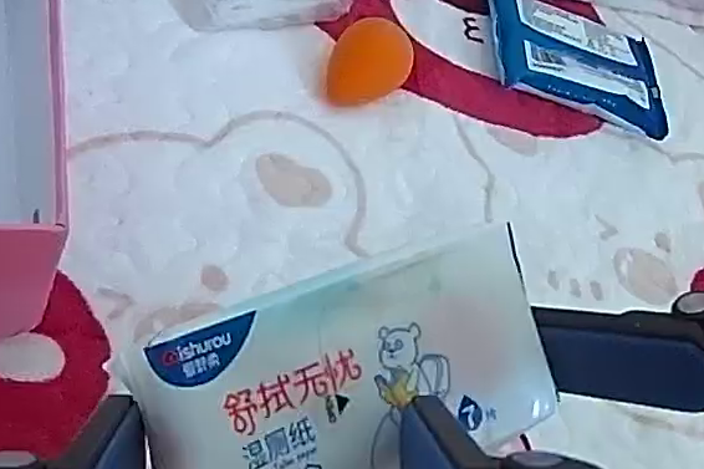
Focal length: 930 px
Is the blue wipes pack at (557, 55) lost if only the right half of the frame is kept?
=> No
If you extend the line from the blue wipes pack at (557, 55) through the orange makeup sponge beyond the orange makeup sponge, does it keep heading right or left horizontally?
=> Left
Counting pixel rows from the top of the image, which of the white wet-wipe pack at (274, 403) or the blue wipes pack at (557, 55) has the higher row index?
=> The white wet-wipe pack
